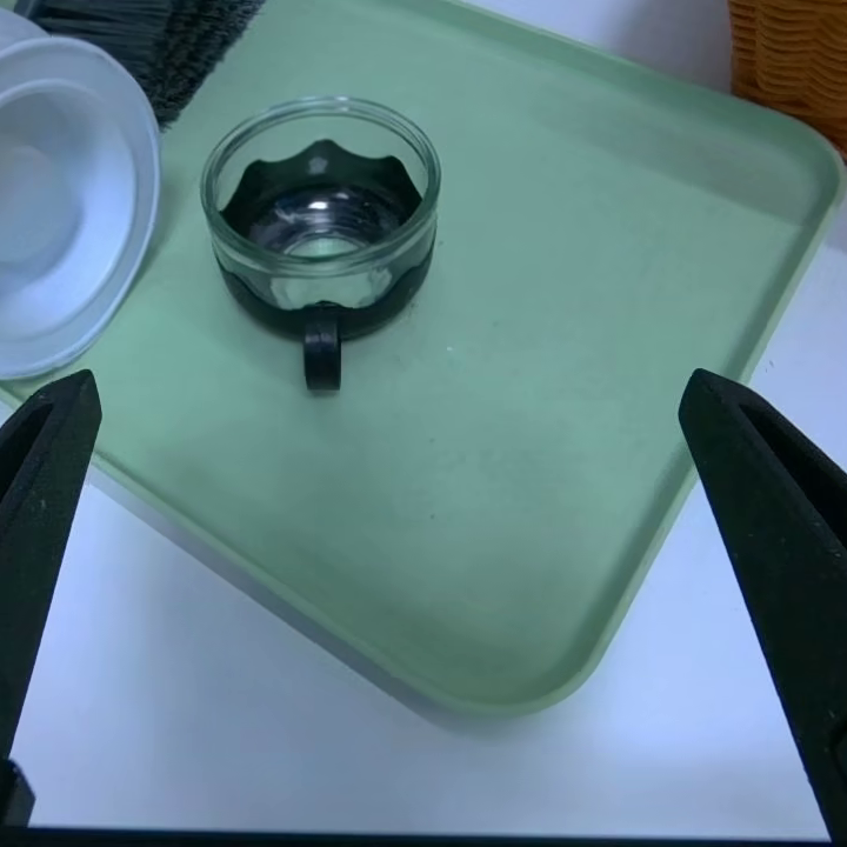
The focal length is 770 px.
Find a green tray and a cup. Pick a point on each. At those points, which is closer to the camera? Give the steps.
Green tray: at (442, 504), depth ≈ 24.1 cm
Cup: at (322, 174), depth ≈ 27.9 cm
Depths: 24.1 < 27.9
Answer: green tray
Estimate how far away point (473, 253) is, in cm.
29.0
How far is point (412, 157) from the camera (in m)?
0.254
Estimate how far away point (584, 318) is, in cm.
27.2
